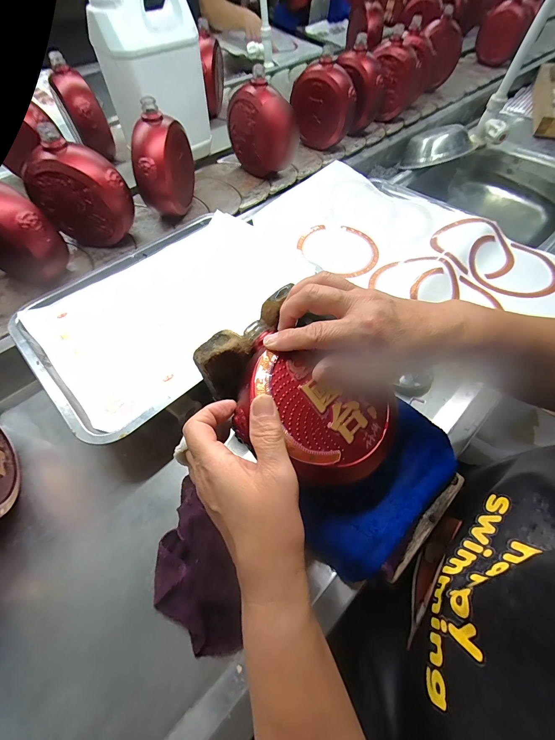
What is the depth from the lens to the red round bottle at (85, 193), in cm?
46.1
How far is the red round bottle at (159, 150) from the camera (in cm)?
50.1
